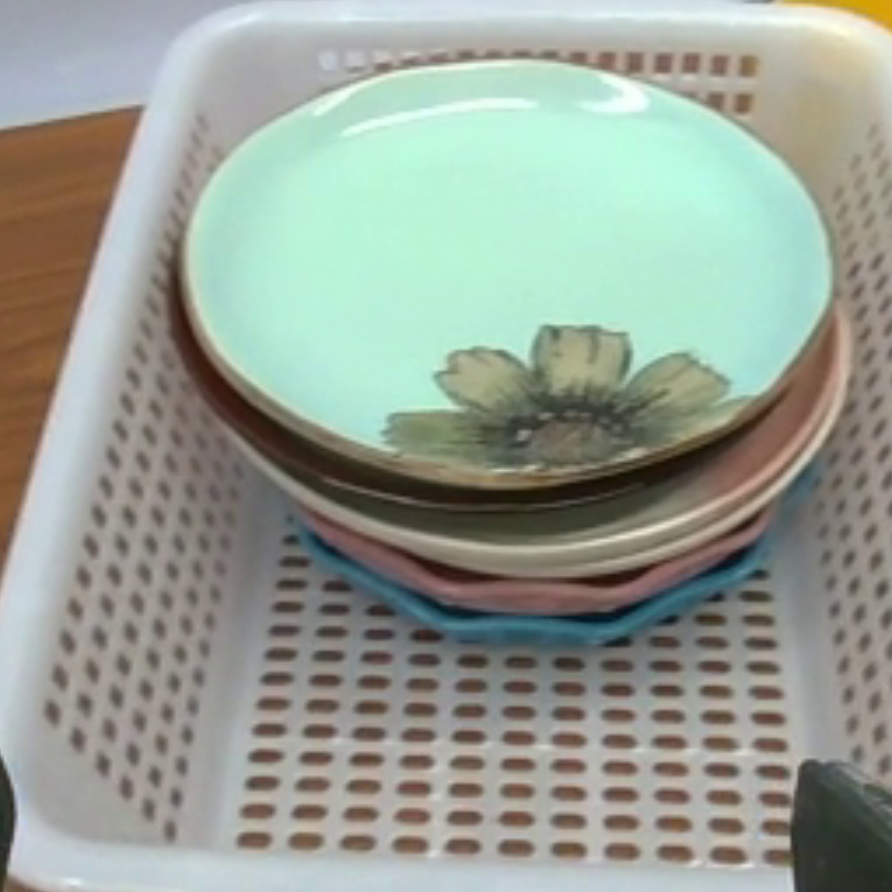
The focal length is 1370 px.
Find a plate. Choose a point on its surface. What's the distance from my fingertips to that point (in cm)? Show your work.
Where the fingertips would meet: at (394, 797), depth ≈ 14.8 cm
Plate: at (491, 271), depth ≈ 43.0 cm
Ahead = object depth - fingertip depth = 43.0 - 14.8 = 28.2 cm
Right of the fingertips ≈ 1.5 cm
Down from the fingertips ≈ -11.9 cm
Total distance = sqrt(ahead^2 + right^2 + down^2) = sqrt(28.2^2 + 1.5^2 + (-11.9)^2) = 30.6 cm
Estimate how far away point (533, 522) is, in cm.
37.5
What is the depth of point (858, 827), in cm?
12.5
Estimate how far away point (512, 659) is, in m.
0.451
